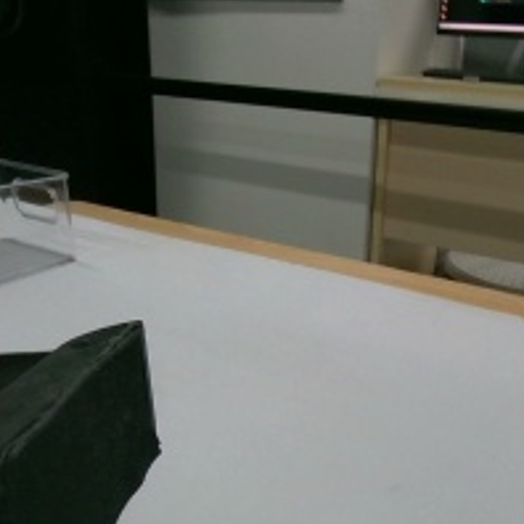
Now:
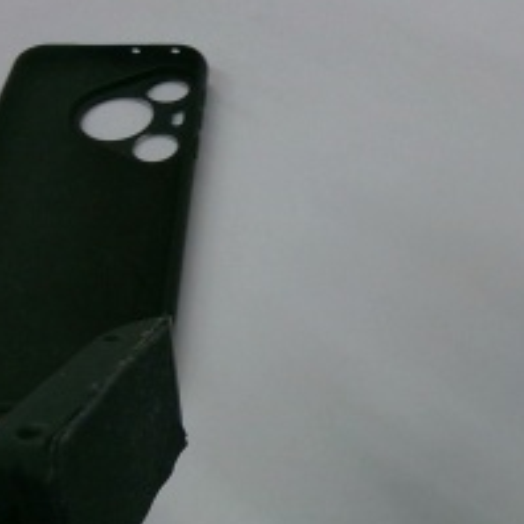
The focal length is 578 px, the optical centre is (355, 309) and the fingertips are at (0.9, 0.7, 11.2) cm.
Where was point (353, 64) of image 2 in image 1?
[242, 353]
